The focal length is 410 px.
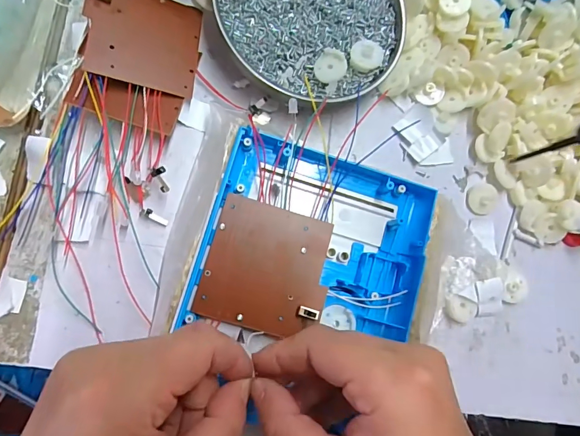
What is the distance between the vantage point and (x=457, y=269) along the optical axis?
29.1 cm

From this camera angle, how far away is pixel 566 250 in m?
0.318

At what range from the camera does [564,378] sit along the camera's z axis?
30.5 cm

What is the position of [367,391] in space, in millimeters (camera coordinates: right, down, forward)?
(30, 67, 156)

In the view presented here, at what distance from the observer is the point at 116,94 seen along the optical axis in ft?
0.846

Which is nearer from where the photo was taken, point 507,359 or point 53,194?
point 53,194

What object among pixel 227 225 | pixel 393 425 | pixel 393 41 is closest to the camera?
pixel 393 425

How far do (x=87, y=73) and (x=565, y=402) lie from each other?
0.404 metres

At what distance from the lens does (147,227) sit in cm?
27.0

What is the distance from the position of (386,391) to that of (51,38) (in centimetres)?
28.9

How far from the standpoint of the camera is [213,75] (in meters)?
0.290

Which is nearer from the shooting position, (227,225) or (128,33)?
(227,225)

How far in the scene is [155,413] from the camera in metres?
0.153

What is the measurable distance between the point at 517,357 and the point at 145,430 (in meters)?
0.270

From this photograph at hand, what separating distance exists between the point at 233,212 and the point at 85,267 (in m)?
0.105

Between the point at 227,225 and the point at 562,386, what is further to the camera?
the point at 562,386

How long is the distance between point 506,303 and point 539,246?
0.053 meters

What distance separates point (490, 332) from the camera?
0.299m

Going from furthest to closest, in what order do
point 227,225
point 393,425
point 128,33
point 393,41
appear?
point 393,41
point 128,33
point 227,225
point 393,425

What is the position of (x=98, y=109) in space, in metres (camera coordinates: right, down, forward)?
(-0.120, -0.068, 0.253)

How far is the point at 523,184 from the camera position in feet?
1.020

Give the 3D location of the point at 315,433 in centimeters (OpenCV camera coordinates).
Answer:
(1.1, 9.1, 17.1)

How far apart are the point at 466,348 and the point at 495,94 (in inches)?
7.42
